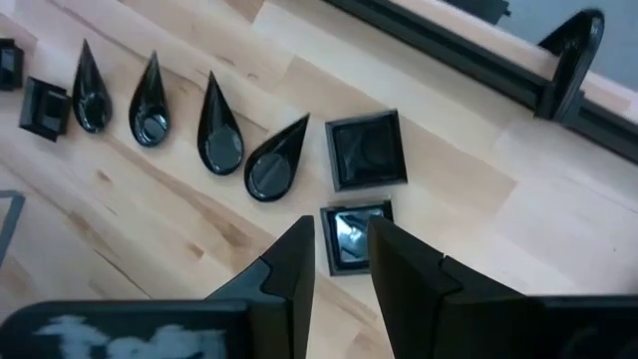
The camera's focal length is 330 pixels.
The square black mini plate at (364, 136) less wide than 2.6 cm? Reply YES or NO.
NO
Report the depth value at the square black mini plate at (364, 136). Give it in cm. A rough figure will do.
28 cm
